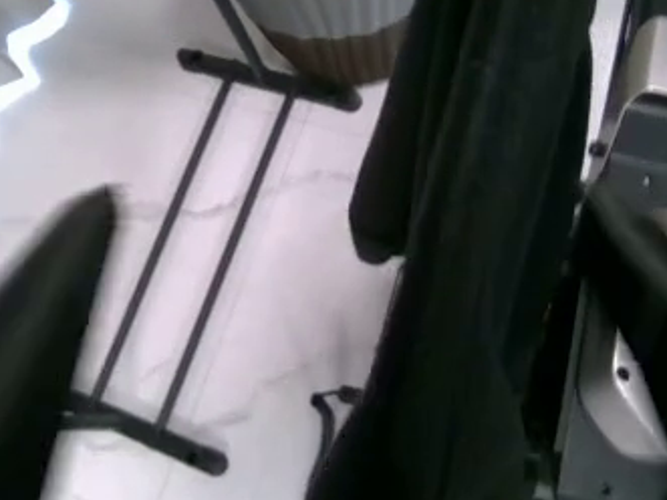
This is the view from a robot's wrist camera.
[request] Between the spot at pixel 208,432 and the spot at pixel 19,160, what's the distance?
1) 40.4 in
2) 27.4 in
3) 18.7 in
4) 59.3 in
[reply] 2)
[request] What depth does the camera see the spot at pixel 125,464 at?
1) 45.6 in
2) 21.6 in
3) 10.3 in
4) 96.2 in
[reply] 1)
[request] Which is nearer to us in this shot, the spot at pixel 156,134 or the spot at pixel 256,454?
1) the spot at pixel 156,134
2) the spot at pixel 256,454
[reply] 2)
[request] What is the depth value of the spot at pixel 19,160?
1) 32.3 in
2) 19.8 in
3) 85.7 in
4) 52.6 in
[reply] 4)
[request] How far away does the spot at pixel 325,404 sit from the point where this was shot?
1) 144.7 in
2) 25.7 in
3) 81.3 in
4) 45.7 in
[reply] 4)
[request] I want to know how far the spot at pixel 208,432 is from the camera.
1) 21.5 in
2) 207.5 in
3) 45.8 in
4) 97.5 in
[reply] 3)
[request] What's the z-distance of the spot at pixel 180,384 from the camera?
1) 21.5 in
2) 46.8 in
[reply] 2)
